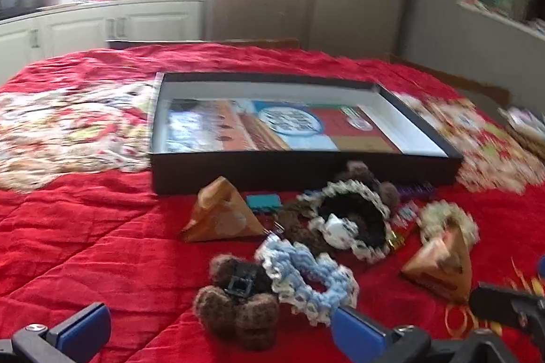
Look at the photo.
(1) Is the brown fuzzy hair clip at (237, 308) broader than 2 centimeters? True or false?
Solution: True
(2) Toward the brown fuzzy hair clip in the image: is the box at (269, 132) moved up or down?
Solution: Down
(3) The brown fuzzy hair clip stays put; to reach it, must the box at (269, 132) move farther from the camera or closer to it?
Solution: Closer
